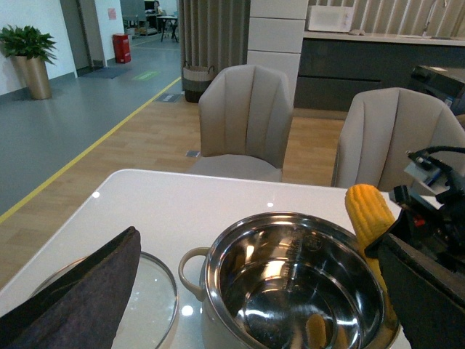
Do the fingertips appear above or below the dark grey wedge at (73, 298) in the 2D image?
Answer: above
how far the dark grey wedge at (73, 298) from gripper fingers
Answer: about 58 mm
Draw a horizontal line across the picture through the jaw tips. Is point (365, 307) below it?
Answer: yes
